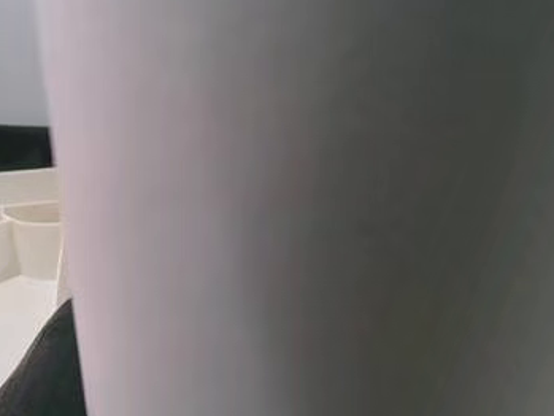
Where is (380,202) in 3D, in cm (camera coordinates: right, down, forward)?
(0.8, 0.0, 4.9)

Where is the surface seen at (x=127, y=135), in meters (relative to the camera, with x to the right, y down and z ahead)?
(-0.012, -0.006, 0.051)

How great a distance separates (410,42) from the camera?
45mm

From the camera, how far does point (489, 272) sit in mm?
51

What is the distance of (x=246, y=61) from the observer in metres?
0.046

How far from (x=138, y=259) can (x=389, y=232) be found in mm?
21

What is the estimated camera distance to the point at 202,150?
0.049 m

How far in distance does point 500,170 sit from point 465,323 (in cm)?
1.3

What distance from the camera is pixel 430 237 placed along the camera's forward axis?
50mm

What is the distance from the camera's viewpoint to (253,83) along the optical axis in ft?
0.152

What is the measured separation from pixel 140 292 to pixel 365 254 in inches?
0.77

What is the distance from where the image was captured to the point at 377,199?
49mm

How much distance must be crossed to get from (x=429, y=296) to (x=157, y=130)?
0.025m

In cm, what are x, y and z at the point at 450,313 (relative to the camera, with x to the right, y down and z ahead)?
(1.4, 0.8, 5.2)

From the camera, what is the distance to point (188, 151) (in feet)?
0.161

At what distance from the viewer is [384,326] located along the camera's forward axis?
0.052 m
